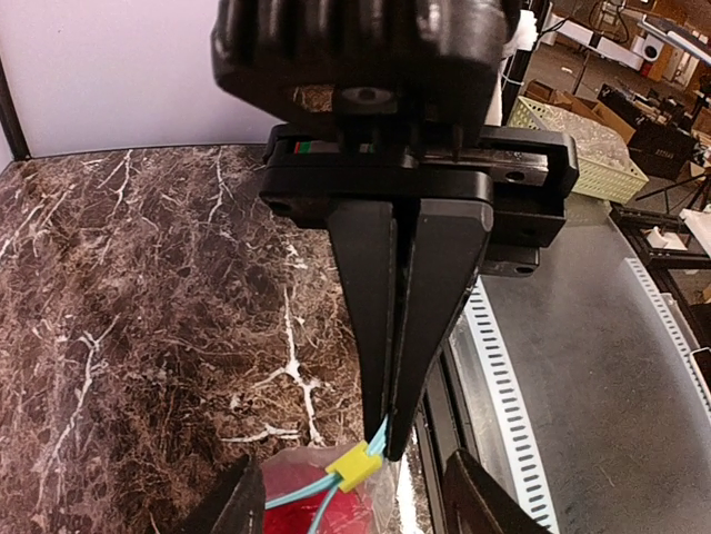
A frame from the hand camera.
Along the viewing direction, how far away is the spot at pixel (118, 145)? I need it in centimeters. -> 65 centimeters
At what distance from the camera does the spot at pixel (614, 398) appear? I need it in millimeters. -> 369 millimeters
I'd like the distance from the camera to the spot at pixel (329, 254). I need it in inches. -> 19 inches
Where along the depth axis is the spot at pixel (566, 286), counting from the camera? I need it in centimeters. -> 48 centimeters
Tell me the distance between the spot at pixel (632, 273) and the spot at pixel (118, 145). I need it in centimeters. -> 100 centimeters
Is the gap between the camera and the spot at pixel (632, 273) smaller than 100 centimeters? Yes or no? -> Yes
